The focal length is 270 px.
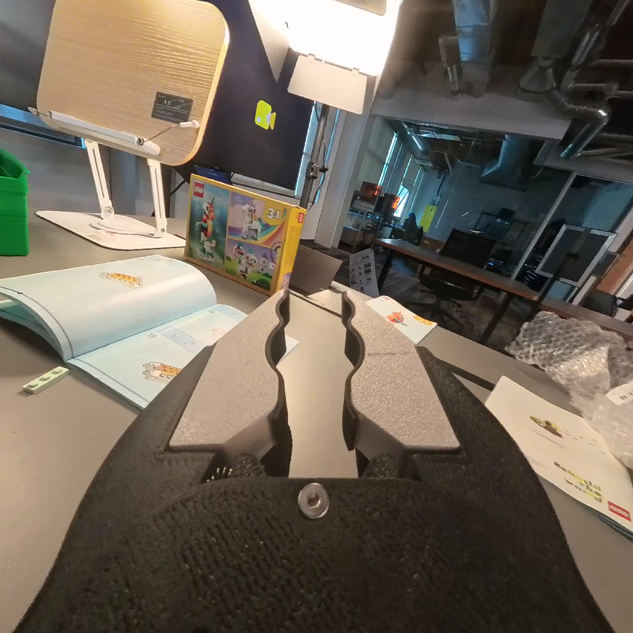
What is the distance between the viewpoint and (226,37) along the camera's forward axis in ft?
1.302

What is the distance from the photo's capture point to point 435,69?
13.281 ft

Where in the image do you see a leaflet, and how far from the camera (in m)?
(561,455), 0.261 m

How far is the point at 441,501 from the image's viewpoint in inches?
1.96

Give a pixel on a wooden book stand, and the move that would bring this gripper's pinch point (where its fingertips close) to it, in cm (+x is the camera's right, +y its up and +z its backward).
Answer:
[130, 78], offset (-30.3, 37.3, -27.9)

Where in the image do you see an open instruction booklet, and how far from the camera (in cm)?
[113, 308], 23.9 cm

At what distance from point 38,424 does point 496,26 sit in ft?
14.923

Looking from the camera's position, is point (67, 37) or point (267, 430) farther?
point (67, 37)

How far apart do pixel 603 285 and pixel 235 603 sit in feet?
18.391

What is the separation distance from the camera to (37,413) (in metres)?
0.166

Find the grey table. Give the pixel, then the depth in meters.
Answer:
(68,445), 0.154 meters

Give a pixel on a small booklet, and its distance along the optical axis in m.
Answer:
(401,318), 0.499 m

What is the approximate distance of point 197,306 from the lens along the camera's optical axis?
32.5 centimetres

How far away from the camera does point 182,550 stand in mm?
44

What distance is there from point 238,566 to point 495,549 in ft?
0.138

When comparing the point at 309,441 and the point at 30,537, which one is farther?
the point at 309,441

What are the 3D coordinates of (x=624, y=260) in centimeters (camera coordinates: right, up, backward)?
(412.6, 75.4, -356.0)

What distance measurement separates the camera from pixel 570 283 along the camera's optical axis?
1535mm

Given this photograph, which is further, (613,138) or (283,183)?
(613,138)

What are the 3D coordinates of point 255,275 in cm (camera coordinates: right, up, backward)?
(-9.8, 6.6, -42.9)

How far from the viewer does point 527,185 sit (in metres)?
4.904

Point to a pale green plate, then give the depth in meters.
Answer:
(46, 378), 0.184 meters

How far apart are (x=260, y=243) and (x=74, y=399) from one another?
0.294 metres
